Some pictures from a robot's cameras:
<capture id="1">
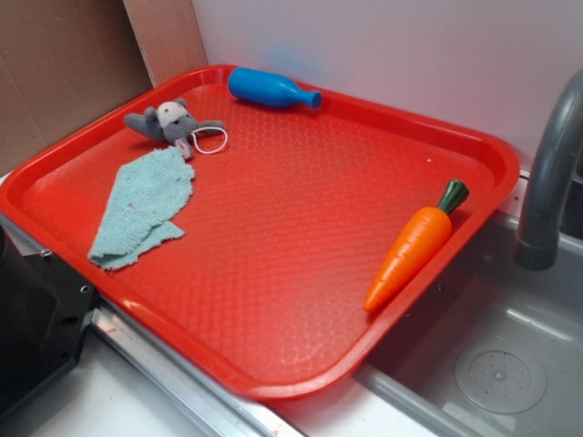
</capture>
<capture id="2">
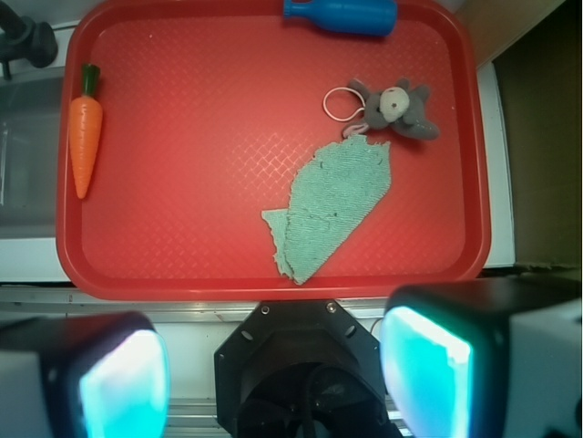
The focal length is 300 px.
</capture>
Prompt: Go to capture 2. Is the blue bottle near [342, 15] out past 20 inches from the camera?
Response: nope

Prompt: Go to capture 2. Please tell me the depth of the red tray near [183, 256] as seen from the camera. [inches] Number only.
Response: 11.5

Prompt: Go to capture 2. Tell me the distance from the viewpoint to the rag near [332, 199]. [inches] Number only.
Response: 11.4

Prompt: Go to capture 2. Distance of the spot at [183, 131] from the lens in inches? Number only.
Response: 11.7

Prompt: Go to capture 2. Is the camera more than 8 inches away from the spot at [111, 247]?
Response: yep

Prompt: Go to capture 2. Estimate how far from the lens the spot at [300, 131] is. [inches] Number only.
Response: 11.8

